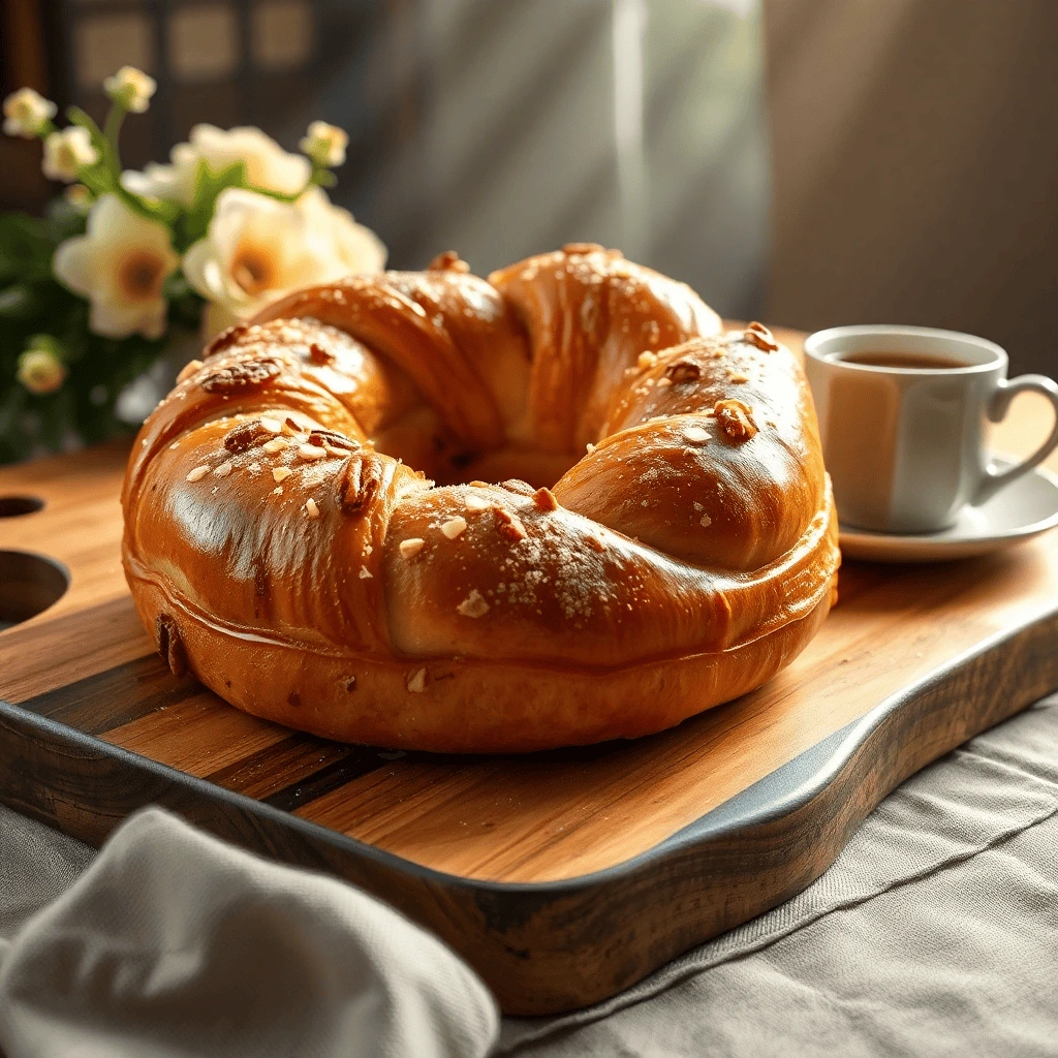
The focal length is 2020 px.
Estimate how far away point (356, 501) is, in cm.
65.0
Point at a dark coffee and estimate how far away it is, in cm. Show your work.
Pixel: (906, 361)
Edge pixels: (837, 358), (970, 365)
Size in the image = √((970 − 837)² + (365 − 358)²) = 133 px
Real size ≈ 5.5 cm
Depth = focal length × real size ÷ size in the image = 2020 × 5.5 ÷ 133 = 83.5 cm
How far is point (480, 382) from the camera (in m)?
0.804
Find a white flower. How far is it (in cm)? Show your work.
Pixel: (275, 251)
Edge pixels: (184, 270), (372, 234)
Size in the image = √((372 − 184)² + (270 − 234)²) = 191 px
Real size ≈ 8.8 cm
Depth = focal length × real size ÷ size in the image = 2020 × 8.8 ÷ 191 = 93.1 cm
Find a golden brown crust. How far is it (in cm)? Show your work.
Pixel: (483, 563)
Edge pixels: (128, 521), (827, 494)
Size in the image = √((827 − 128)² + (521 − 494)²) = 700 px
Real size ≈ 23.3 cm
Depth = focal length × real size ÷ size in the image = 2020 × 23.3 ÷ 700 = 67.2 cm
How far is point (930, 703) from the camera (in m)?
0.695
